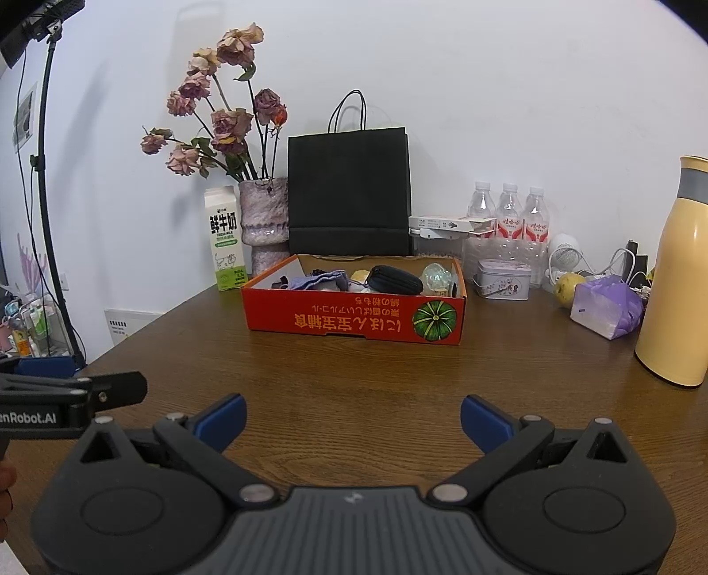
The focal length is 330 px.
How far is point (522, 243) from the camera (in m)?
0.62
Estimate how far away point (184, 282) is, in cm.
93.1
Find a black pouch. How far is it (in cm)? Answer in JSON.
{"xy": [384, 278], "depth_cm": 41.0}
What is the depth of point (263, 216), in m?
0.66
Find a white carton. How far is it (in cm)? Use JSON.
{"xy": [220, 200], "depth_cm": 64.1}
